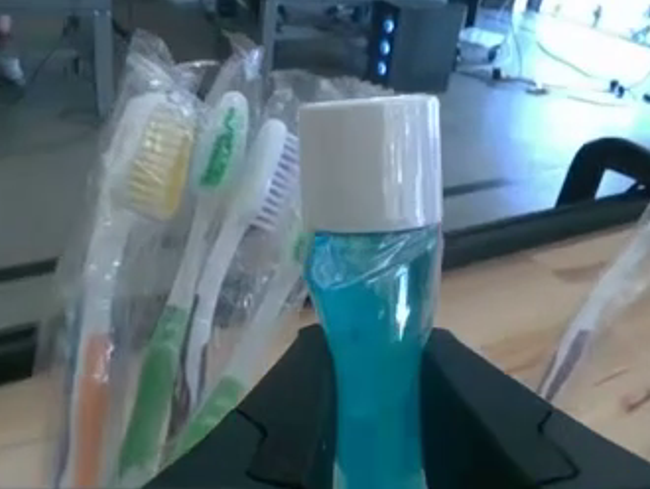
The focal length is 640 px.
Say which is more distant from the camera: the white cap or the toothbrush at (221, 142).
toothbrush
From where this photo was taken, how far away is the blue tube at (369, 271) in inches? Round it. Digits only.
4
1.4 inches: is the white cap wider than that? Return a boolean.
False
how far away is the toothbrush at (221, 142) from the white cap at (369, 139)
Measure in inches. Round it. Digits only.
4
